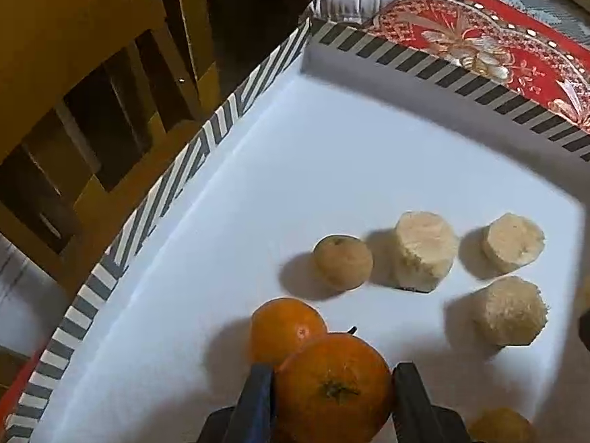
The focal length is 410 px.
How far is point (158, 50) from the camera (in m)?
0.50
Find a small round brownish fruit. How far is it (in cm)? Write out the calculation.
Position in the image: (342, 259)
Opposite edges: (331, 235), (357, 287)
Size in pixels = √((357 − 331)² + (287 − 235)²) = 58 px
Actual size ≈ 2.4 cm
Depth = focal length × actual size ÷ size in pixels = 410 × 2.4 ÷ 58 = 17.0 cm
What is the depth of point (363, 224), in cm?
20.3
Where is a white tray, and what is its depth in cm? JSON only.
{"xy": [368, 131], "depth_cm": 22.8}
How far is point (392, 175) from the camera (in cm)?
21.6
